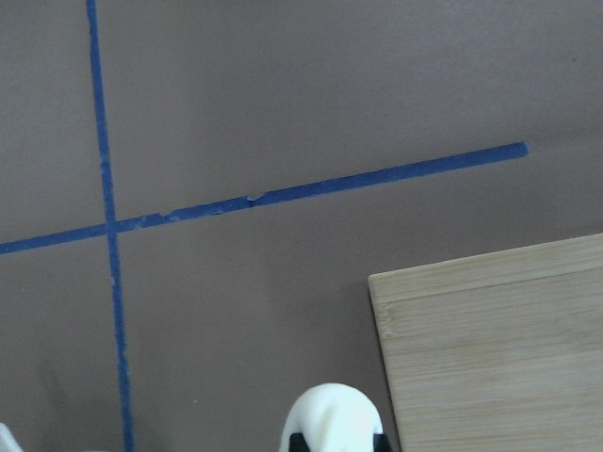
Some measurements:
Which is nearer to the camera, would you say: point [289, 245] or point [33, 185]?
=> point [289, 245]
Point [160, 121] or point [376, 170], farther from camera?
=> point [160, 121]
What is the direct line distance between point [122, 164] and point [376, 170] in centimeters?
=> 21.6
Give the depth of point [69, 15] relative to the camera. I need it in centimeters.
=> 40.4
distance from point [69, 15] to point [160, 121] in centimeters?
=> 15.1
Estimate how far point [289, 245] lies from point [122, 425] in the physical scene. I need it in centimeters.
=> 20.3
